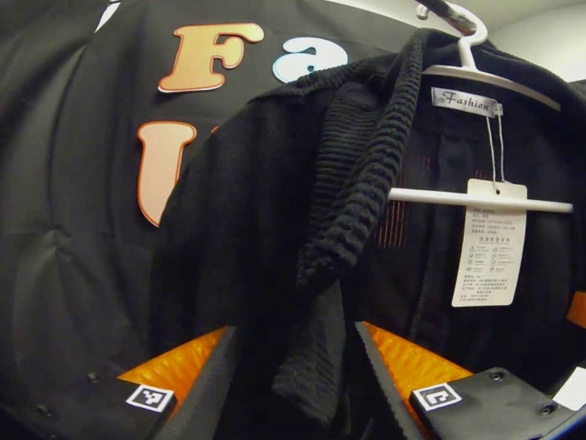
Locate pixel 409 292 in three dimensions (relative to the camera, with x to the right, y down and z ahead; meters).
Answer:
(0.068, 0.049, 0.140)

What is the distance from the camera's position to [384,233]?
139 millimetres

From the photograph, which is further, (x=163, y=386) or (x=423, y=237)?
(x=423, y=237)

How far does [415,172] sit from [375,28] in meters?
1.049

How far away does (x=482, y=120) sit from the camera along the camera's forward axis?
0.126 meters

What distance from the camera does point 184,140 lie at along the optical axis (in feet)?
1.898

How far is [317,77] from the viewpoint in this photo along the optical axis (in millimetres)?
127

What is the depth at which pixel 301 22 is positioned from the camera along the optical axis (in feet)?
2.256

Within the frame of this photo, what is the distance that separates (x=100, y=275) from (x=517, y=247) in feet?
2.750

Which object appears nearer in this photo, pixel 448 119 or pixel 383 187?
pixel 383 187

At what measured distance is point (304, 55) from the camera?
0.665 m

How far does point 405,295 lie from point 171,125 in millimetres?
651

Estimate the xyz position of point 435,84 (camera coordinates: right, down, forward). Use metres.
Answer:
(0.089, -0.094, 0.128)

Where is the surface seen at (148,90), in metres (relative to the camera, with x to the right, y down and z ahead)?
(-0.405, -0.402, 0.578)

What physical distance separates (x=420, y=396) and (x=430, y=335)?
0.101 m

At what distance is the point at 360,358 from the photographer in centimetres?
9.5

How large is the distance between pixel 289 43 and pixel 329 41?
0.143 meters

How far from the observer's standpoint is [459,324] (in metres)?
0.136

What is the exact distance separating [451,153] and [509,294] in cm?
10.8

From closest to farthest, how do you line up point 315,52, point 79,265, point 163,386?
point 163,386 < point 79,265 < point 315,52

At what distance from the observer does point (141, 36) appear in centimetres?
57.4

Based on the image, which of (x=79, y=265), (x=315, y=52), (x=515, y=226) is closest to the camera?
(x=515, y=226)

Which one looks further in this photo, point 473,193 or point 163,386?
point 473,193
